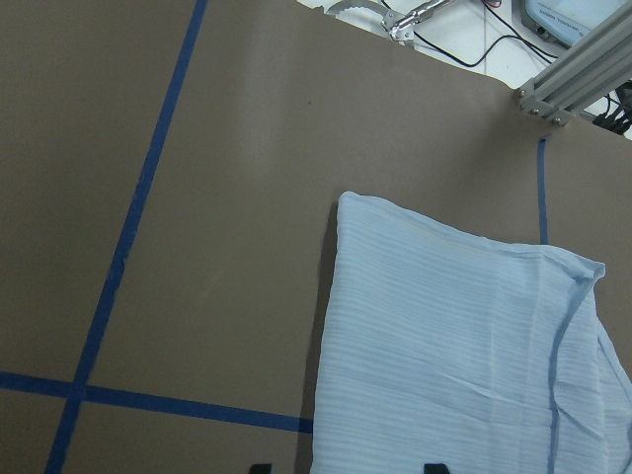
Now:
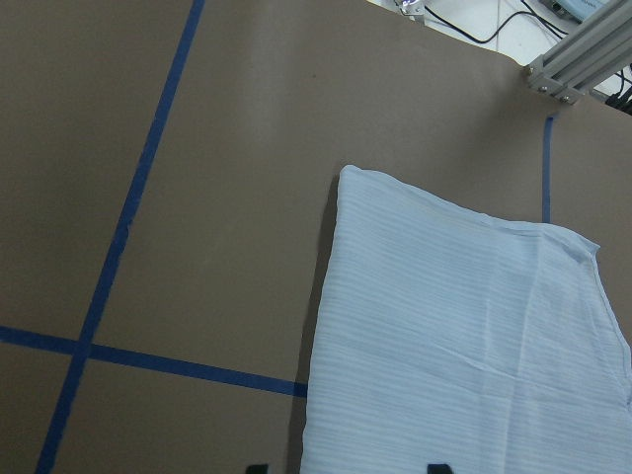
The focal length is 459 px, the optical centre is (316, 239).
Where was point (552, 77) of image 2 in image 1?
[543, 100]
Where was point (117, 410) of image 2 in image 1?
[114, 456]
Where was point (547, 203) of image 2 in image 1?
[544, 225]
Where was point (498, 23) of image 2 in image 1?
[485, 47]
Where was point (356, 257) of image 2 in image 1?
[359, 285]
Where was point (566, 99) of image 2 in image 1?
[557, 121]
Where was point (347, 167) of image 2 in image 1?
[345, 193]
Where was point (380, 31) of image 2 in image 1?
[374, 57]
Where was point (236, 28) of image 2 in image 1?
[231, 56]
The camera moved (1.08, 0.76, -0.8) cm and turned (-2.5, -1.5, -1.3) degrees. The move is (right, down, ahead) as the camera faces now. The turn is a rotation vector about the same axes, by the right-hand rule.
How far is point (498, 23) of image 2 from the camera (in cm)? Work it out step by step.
Match in image 1: (485, 47)
Lens distortion: small
With the camera's turn undone = (485, 47) rotated by (2.5, 1.5, 1.3) degrees = (507, 25)
Disparity in x = 507 - 498 = 9 px, too small to triangulate
Depth ~ 70.7 cm
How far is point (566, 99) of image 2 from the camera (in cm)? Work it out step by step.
Match in image 1: (557, 121)
Lens distortion: small
With the camera's turn undone = (557, 121) rotated by (2.5, 1.5, 1.3) degrees = (579, 103)
Disparity in x = 579 - 566 = 13 px
Pixels from centre = 579 - 316 = 263 px
Depth = (focal length * move right - pixels from centre * move ahead) / disparity = (459 * 1.08 - 263 * (-0.8)) / 13 = (495.72 - (-210.4)) / 13 = 706.12 / 13 = 54.3 cm
